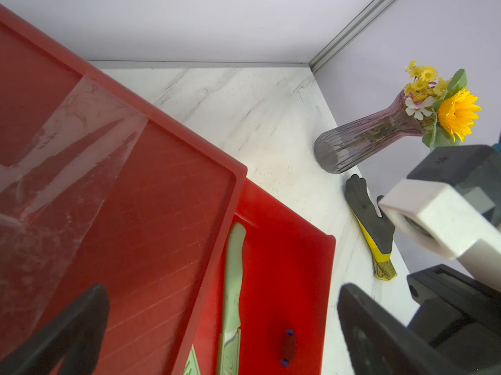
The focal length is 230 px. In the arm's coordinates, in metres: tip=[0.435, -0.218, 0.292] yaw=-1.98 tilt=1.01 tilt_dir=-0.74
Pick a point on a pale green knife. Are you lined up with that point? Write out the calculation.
Pale green knife: pixel (230, 337)
Going straight down, the gripper lands at: (187, 294)
Gap right in the image ≈ 0.068 m
Gap up in the image ≈ -0.034 m
Image right, in the arm's axes = (cos(yaw), sin(yaw)) = (cos(-1.98), sin(-1.98)) = (-0.398, -0.917)
Image up, in the arm's axes = (-sin(yaw), cos(yaw)) = (0.917, -0.398)
Move = gap right × image right + gap up × image up = 0.068 × (-0.398, -0.917) + (-0.034) × (0.917, -0.398) = (-0.058, -0.049) m
Goal = tip + move = (0.435, -0.218) + (-0.058, -0.049) = (0.377, -0.267) m
Distance to move = √((-0.058)² + (-0.049)²) = 0.076 m
Lined up (within 0.02 m)? 0.076 ≥ 0.02, so no
